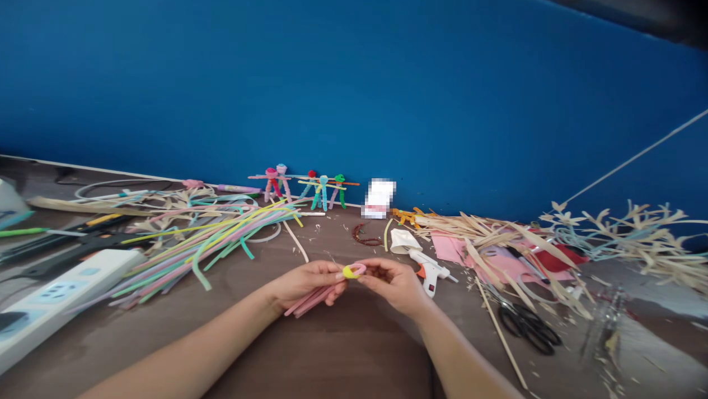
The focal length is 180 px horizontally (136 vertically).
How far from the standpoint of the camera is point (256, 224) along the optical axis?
40.8cm

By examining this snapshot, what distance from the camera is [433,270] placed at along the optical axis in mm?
388

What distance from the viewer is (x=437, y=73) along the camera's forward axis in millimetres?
811

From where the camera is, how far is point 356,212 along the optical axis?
55.4 cm

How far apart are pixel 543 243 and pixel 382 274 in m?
0.49

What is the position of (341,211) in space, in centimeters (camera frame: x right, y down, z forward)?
(-3.7, 4.8, 54.5)

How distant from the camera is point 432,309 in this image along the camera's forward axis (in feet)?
0.79

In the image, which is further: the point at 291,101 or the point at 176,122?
the point at 176,122

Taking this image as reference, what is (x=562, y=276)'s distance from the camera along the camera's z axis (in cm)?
45.8

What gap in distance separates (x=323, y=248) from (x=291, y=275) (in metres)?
0.14

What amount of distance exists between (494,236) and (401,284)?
0.43 metres

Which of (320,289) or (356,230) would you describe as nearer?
(320,289)

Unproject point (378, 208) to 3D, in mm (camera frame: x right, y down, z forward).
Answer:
(76, 38, 563)

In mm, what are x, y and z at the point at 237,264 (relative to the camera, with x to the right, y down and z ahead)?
(-219, 164, 357)

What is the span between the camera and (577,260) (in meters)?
0.41

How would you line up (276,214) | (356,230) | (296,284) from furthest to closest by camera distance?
(356,230) > (276,214) > (296,284)

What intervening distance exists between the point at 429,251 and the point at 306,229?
32.2 cm

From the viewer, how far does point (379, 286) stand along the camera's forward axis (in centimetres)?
25.1

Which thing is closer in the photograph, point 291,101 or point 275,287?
point 275,287

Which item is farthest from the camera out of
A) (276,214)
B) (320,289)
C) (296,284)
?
(276,214)

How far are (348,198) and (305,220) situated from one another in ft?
0.48

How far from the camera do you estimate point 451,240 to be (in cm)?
50.4

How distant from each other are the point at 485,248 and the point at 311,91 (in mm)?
1455
